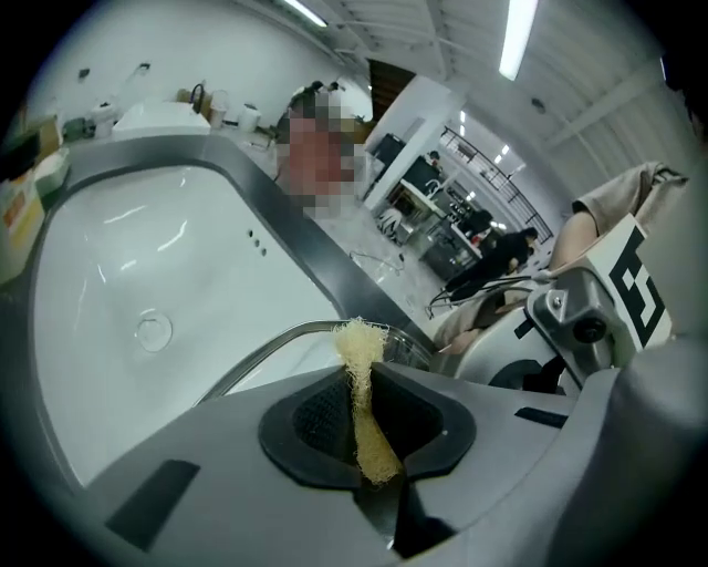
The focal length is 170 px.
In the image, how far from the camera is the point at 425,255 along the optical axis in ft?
9.77

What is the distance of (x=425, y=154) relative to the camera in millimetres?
2642

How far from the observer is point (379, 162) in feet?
8.62

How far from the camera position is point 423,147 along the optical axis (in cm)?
240.4

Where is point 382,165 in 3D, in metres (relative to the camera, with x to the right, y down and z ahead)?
(0.386, -2.124, 2.642)

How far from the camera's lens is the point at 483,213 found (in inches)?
99.23

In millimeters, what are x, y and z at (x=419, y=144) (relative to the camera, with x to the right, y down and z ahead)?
(1010, -2387, 2303)

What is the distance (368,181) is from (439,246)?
175.4 cm

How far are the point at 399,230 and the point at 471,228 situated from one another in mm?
1392

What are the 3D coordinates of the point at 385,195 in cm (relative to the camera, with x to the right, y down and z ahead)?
(44.3, -157.8, 278.1)

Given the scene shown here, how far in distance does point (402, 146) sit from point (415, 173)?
569 mm

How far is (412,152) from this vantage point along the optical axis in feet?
7.82

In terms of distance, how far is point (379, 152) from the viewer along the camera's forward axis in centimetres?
269.9

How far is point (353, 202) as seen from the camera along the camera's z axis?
2.80 m

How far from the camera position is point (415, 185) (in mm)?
2665
